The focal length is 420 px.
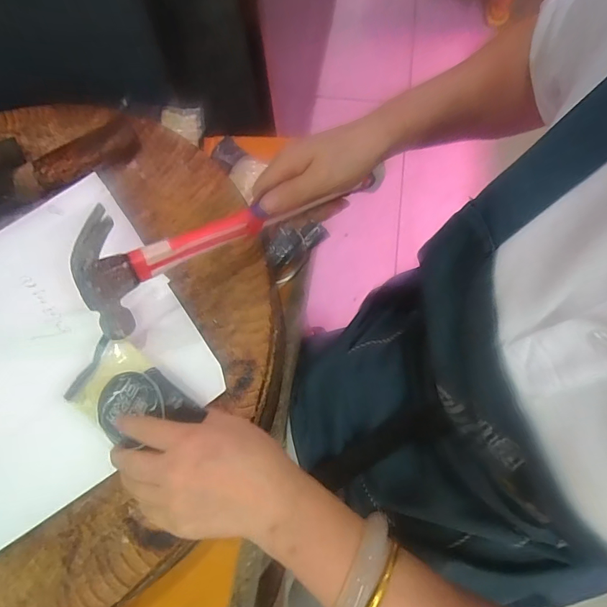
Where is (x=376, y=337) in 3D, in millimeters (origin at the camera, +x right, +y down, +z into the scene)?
(85, 40, 494)

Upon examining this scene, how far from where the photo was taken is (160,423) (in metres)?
0.30

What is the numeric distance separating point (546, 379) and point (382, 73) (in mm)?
1453

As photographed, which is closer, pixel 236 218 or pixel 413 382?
pixel 236 218

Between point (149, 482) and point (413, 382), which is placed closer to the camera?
point (149, 482)

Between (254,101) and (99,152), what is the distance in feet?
1.62

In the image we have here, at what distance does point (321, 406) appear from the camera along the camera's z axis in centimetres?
49.1

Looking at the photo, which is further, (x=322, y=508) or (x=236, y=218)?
(x=236, y=218)

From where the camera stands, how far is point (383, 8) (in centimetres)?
139.5

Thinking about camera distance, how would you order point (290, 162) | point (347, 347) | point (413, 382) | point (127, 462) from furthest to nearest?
point (347, 347), point (413, 382), point (290, 162), point (127, 462)

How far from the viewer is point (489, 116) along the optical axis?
1.181 ft

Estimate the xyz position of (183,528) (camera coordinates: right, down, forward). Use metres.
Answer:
(-0.077, 0.144, 0.270)

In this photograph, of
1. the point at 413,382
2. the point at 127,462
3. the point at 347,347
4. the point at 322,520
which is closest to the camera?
the point at 322,520

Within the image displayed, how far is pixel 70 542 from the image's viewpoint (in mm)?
313

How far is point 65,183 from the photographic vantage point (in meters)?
0.41

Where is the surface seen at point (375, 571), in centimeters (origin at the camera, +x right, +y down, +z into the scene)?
(4.2, 15.6, 24.6)

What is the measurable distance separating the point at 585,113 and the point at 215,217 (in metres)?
0.30

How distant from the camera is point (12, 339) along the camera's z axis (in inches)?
14.70

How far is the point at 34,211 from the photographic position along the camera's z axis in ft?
1.34

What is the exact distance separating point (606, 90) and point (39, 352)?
0.43m

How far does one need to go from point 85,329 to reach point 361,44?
138.9 centimetres

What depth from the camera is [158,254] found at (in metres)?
0.31

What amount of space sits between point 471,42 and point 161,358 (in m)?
1.61
